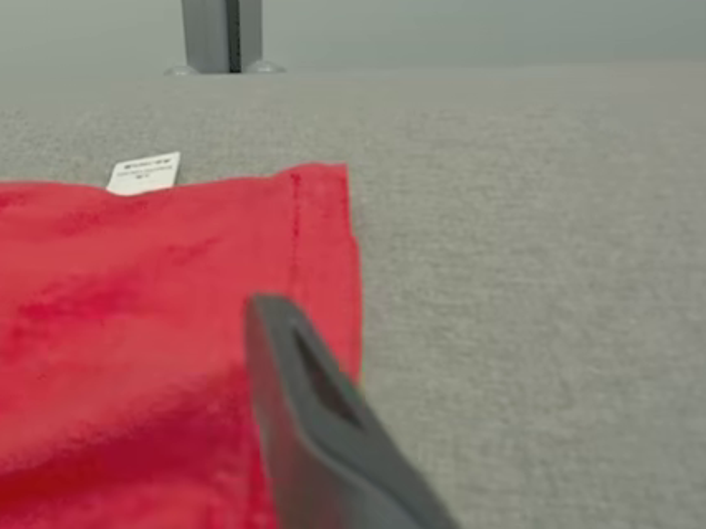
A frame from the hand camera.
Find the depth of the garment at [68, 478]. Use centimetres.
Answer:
Roughly 15.2cm.
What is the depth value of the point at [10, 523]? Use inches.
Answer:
Roughly 5.9in.
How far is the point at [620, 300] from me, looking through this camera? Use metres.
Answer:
Roughly 0.247m.
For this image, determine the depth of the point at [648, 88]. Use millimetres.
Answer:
Roughly 370mm.
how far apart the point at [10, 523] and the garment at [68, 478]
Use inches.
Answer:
Roughly 0.6in.
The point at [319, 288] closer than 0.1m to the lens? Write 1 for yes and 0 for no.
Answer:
0
